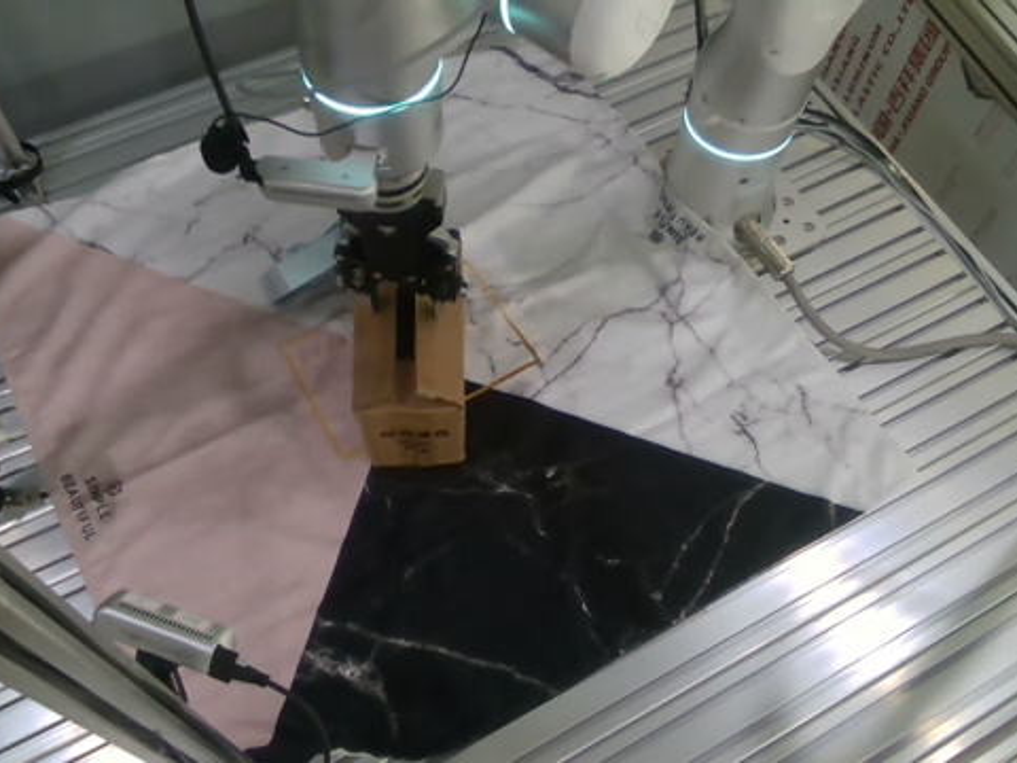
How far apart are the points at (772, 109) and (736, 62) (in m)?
0.07
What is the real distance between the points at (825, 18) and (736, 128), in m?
0.16
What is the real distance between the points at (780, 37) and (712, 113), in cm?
13.8
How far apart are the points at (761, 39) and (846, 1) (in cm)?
8.1
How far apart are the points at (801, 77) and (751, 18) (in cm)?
9.5
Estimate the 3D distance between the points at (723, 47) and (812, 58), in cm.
8.8
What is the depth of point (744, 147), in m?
1.07
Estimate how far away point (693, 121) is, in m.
1.09
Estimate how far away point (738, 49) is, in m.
0.97
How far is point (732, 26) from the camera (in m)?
0.97
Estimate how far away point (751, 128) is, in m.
1.04
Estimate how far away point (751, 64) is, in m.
0.97
